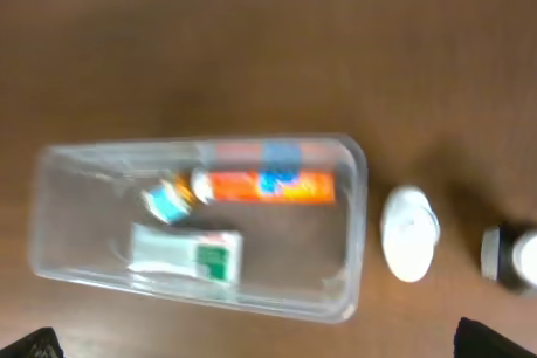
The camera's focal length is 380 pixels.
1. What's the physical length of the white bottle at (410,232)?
roughly 6.6 centimeters
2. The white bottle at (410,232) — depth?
roughly 23.2 centimeters
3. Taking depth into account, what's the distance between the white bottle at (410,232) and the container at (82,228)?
roughly 40.0 centimeters
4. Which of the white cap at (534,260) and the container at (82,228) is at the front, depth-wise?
the white cap
